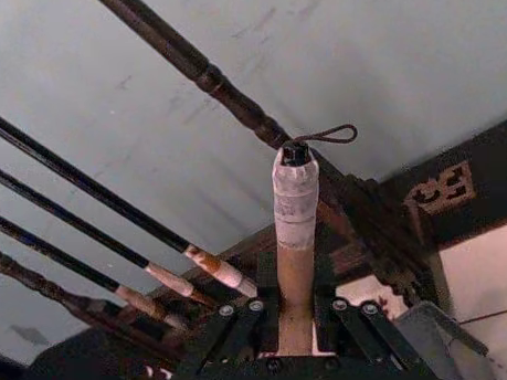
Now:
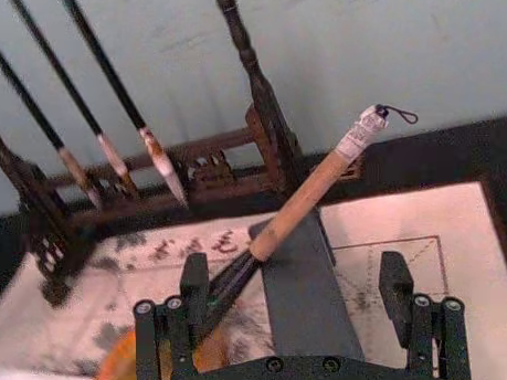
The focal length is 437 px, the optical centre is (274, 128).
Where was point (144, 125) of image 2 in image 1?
[187, 244]
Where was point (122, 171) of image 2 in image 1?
[188, 292]
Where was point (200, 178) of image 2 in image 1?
hidden
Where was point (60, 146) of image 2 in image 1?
[113, 286]
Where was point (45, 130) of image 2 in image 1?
[91, 278]
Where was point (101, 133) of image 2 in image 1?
[147, 264]
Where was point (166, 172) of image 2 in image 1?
[234, 284]
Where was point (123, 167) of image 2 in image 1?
[188, 287]
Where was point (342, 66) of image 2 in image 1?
[401, 61]
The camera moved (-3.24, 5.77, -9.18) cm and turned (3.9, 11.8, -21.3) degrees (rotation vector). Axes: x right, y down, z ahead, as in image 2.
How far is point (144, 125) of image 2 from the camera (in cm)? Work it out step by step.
Match in image 1: (187, 244)
Lens distortion: small
Corrected for the turn = (187, 244) rotated by (-3.9, -11.8, 21.3) degrees = (41, 225)
Disparity in x = 41 - 144 = -103 px
Pixels from centre = 41 - 274 = -233 px
Depth = (focal length * move right - pixels from centre * move ahead) / disparity = (437 * (-3.24) - (-233) * (-9.18)) / (-103) = (-1415.88 - 2138.94) / (-103) = -3554.82 / (-103) = 34.5 cm
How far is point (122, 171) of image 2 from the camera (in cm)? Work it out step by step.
Match in image 1: (188, 292)
Lens distortion: small
Corrected for the turn = (188, 292) rotated by (-3.9, -11.8, 21.3) degrees = (20, 276)
Disparity in y = 276 - 171 = 105 px
Pixels from centre = 276 - 128 = 148 px
Depth = (focal length * move down - pixels from centre * move ahead) / disparity = (437 * 5.77 - 148 * (-9.18)) / 105 = (2521.49 - (-1358.64)) / 105 = 3880.13 / 105 = 37.0 cm
